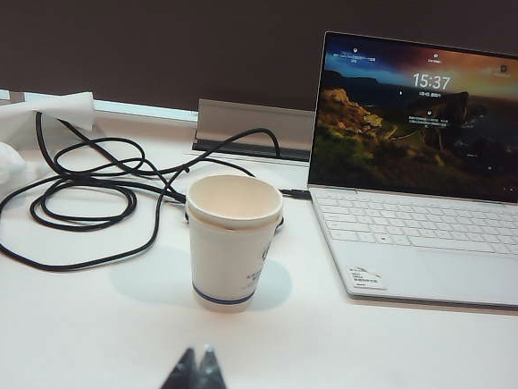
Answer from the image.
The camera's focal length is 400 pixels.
How far does the camera sit from the white paper cup? No need to be exact. Answer: About 11 inches
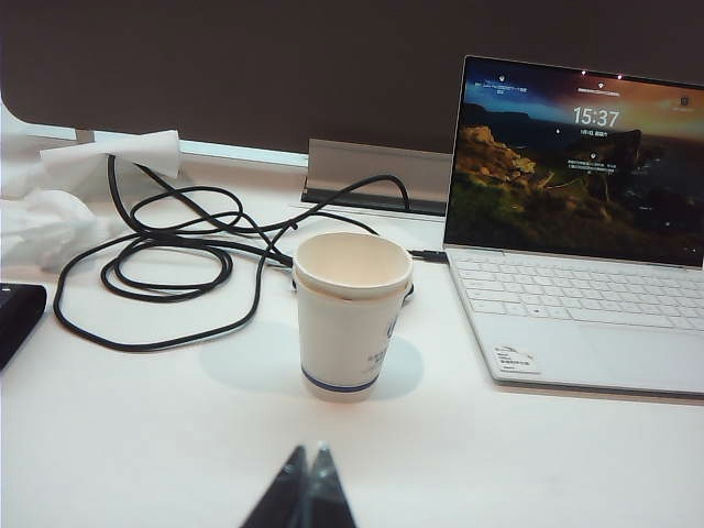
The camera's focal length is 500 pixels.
How far does the camera sit from the paper cup? No need to be exact. Answer: About 11 inches
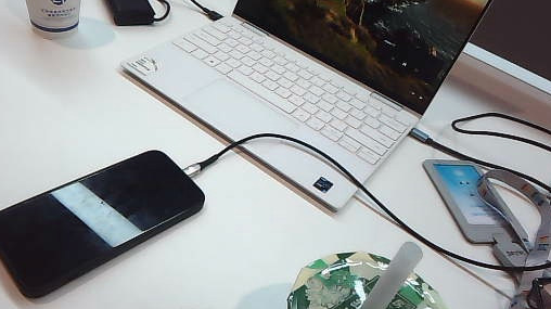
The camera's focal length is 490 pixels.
How far does the camera sit from the silver-tipped charger plug? No need to be exact. Answer: About 18 inches
